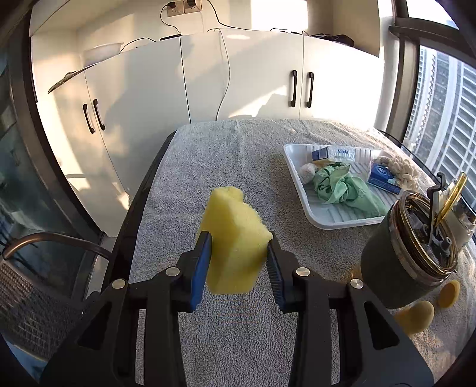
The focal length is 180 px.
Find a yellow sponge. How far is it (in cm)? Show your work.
Pixel: (238, 233)
Edges: (212, 243), (271, 234)
Size in the image = sqrt((271 - 212)^2 + (243 - 234)^2) = 60 px
Real size: about 3.6 cm
Distance from the camera = focal length * real size / size in the image = 180 * 3.6 / 60 = 10.8 cm
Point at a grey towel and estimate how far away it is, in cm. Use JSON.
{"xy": [237, 340], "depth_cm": 12.5}
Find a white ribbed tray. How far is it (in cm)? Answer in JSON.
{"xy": [338, 211], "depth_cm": 23.3}
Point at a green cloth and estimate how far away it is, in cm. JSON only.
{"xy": [334, 186], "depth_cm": 21.0}
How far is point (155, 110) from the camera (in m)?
0.54
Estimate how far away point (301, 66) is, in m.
0.47
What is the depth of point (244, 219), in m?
0.11
